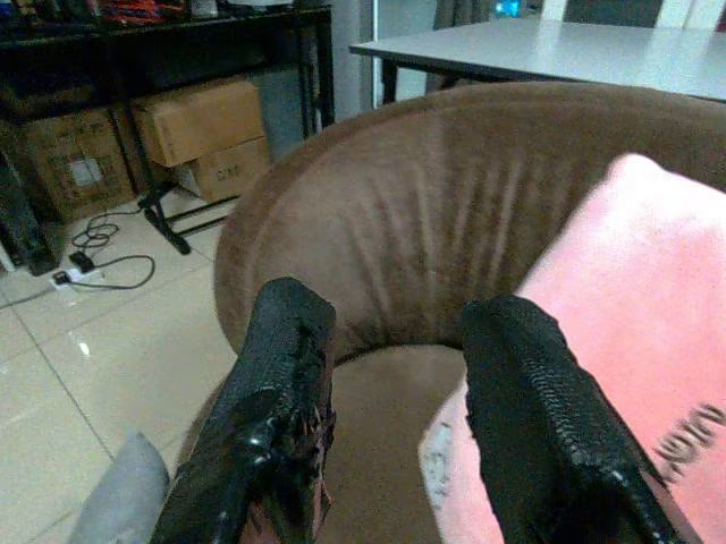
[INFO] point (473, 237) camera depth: 62 centimeters.
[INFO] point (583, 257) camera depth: 36 centimeters.
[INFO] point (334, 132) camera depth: 64 centimeters.
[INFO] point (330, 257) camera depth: 60 centimeters.
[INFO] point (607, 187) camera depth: 39 centimeters.
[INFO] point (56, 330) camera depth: 129 centimeters.
